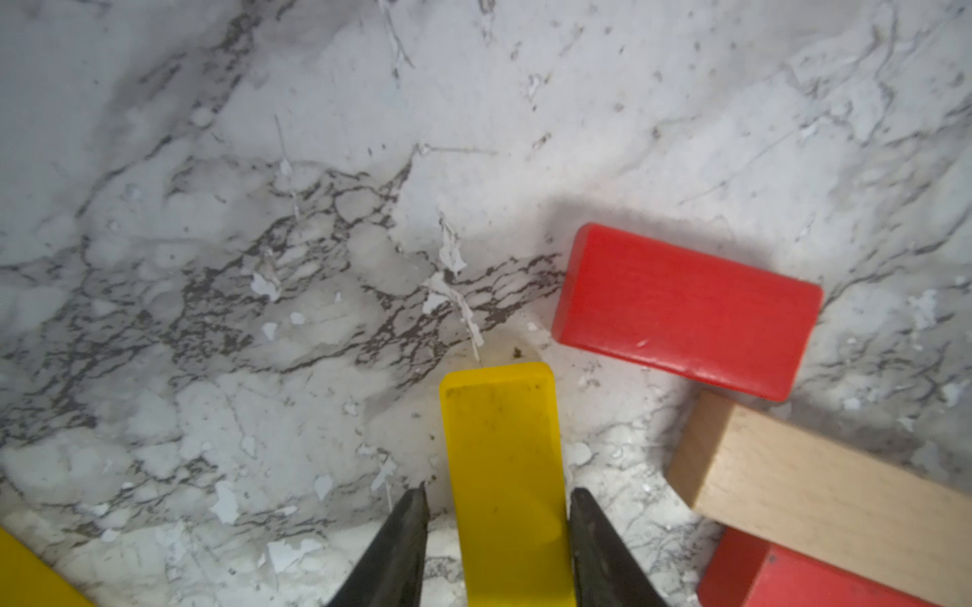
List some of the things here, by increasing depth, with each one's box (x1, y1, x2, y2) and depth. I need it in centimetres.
red block: [552, 224, 823, 401]; 8.6 cm
wooden block: [666, 393, 972, 607]; 8.9 cm

